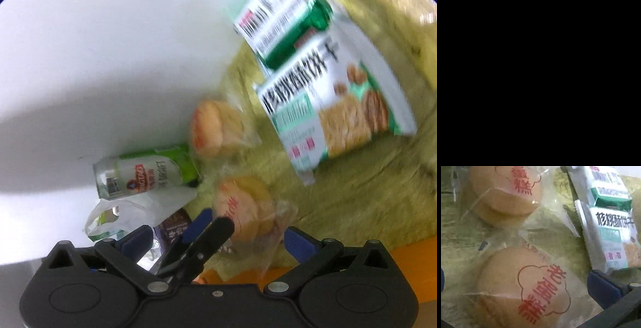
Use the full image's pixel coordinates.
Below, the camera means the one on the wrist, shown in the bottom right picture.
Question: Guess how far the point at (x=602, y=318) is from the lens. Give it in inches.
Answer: Approximately 3 inches

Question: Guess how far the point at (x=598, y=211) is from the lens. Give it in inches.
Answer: Approximately 9 inches

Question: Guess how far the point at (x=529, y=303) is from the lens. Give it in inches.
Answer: Approximately 6 inches

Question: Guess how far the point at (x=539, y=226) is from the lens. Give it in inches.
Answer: Approximately 9 inches

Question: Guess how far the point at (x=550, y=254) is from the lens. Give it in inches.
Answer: Approximately 9 inches

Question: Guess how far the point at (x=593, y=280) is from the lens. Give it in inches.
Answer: Approximately 5 inches

